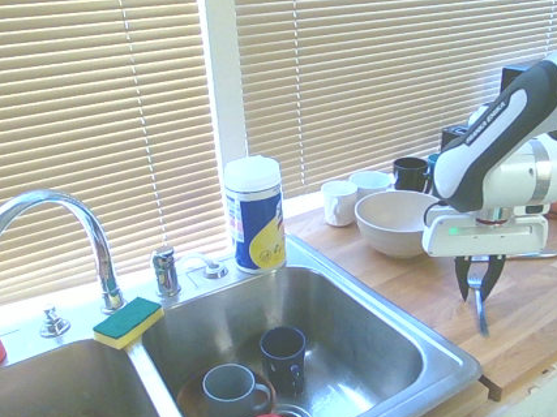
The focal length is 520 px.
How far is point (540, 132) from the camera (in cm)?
56.1
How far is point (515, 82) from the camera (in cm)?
56.6
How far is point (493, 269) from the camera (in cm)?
86.9
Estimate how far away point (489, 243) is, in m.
0.840
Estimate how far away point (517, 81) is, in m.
0.564
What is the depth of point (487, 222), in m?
0.814
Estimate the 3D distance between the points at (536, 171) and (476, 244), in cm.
20.5
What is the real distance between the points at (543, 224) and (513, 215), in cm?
6.6
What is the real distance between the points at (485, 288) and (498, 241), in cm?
10.7
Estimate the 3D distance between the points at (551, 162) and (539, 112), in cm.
16.2
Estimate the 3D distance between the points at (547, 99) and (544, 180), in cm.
17.8
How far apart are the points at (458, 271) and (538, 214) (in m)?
0.157
